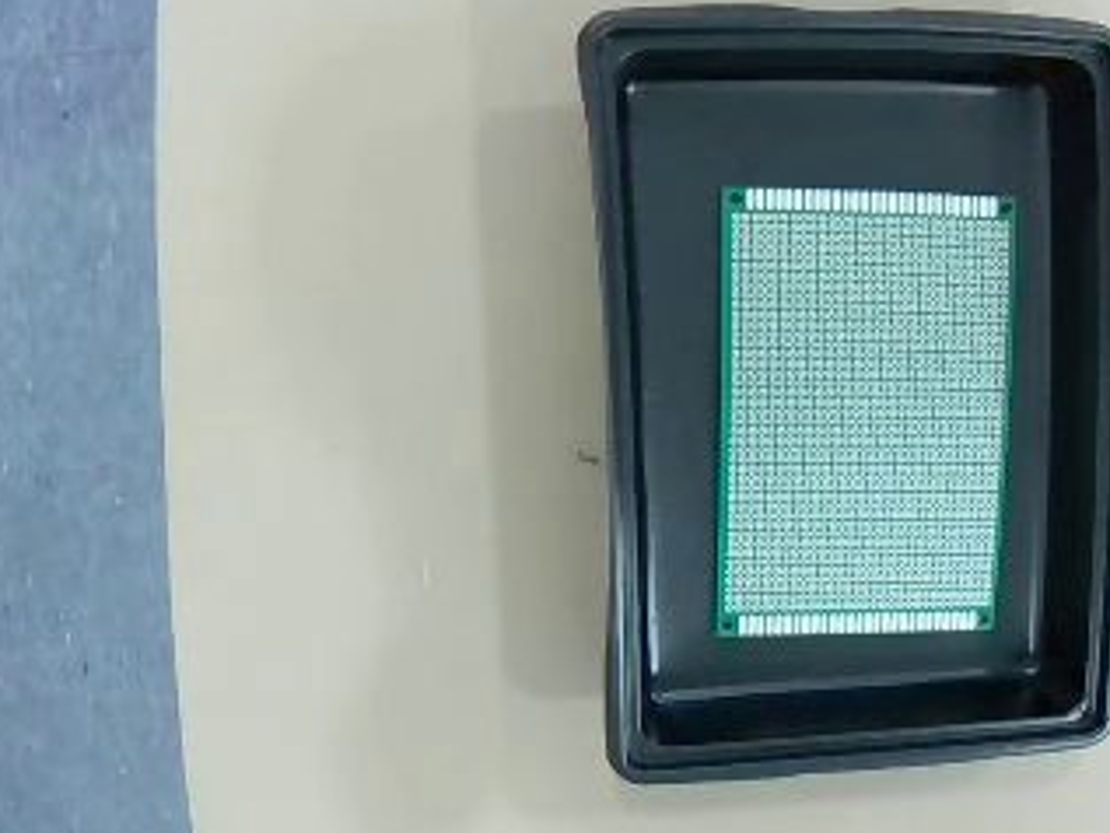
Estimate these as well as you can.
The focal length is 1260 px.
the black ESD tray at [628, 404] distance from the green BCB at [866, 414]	7.4 centimeters
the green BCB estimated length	11.9 centimeters
